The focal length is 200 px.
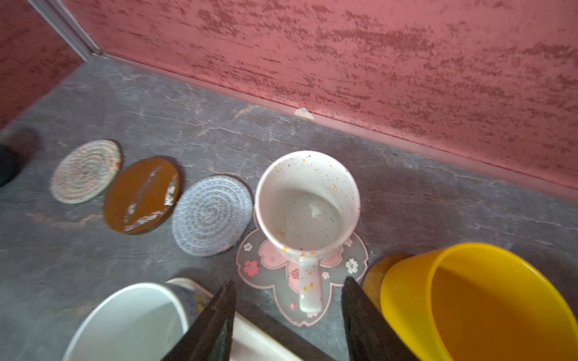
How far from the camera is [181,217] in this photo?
0.274m

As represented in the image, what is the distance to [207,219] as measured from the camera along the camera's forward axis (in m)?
0.270

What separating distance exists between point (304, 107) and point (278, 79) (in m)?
0.063

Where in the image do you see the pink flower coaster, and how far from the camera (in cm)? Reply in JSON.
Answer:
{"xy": [272, 265], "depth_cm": 24.2}

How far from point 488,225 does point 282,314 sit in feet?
0.863

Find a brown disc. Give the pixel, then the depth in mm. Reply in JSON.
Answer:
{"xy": [371, 278], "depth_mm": 221}

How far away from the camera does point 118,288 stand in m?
0.247

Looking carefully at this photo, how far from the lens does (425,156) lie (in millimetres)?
292

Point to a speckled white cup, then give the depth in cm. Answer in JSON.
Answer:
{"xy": [308, 203], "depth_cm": 27.2}

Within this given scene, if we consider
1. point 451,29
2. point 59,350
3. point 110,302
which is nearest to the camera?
point 110,302

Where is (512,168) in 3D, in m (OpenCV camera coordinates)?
(0.318, -0.010, 0.282)

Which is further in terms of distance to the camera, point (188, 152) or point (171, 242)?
point (188, 152)

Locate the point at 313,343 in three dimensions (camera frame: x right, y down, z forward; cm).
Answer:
(2.9, 16.0, 20.8)

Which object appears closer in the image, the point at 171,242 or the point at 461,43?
the point at 461,43

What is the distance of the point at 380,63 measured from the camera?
0.813 ft

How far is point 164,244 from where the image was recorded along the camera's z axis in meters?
0.266

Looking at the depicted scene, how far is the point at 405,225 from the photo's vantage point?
9.95 inches

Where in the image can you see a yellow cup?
(469, 300)

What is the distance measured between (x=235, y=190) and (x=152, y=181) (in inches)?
4.95

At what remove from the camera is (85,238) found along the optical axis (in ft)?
0.914

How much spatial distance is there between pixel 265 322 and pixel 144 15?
486 mm
